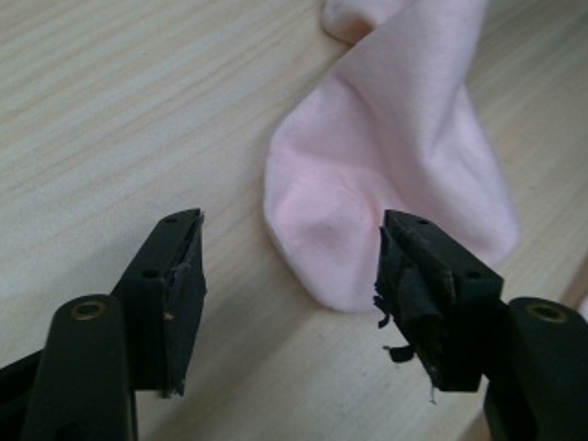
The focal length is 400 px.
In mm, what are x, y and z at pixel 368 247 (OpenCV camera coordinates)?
(23, 9, 130)

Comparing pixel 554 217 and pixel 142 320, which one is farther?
pixel 554 217

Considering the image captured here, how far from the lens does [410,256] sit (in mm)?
86

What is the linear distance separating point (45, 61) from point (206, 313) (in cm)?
10.3

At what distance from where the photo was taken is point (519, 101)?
0.573 ft

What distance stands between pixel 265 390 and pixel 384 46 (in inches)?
4.04

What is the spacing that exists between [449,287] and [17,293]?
0.369 feet

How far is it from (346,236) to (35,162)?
102 millimetres

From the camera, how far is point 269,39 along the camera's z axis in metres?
0.15

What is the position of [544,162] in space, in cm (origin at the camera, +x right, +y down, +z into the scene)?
(10.0, -2.3, 16.8)

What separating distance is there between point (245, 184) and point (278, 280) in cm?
3.4

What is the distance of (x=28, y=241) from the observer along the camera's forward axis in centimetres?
11.2

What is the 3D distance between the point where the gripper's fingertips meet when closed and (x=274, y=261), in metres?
0.02

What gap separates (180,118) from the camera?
135mm

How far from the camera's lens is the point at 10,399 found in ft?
0.18

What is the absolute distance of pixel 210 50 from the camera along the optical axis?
0.15m

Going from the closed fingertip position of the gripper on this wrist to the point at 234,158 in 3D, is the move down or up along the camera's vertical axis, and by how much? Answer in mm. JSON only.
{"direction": "up", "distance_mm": 28}

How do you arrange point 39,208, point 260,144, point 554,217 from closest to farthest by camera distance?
point 39,208 < point 260,144 < point 554,217

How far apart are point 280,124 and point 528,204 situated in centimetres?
9.9

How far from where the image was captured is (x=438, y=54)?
105 millimetres

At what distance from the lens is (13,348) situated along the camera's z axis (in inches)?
4.05

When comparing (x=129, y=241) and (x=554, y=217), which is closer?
(x=129, y=241)

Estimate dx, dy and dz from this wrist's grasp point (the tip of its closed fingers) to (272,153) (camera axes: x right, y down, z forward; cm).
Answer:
(-0.7, -2.8, 1.8)

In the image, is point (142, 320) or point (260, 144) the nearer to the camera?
point (142, 320)

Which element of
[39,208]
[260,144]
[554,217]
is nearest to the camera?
[39,208]

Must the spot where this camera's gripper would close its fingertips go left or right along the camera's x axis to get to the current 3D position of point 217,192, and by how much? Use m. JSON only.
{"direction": "left", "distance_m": 0.026}

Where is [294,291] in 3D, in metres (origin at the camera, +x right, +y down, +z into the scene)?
(0.000, 0.022, 0.127)
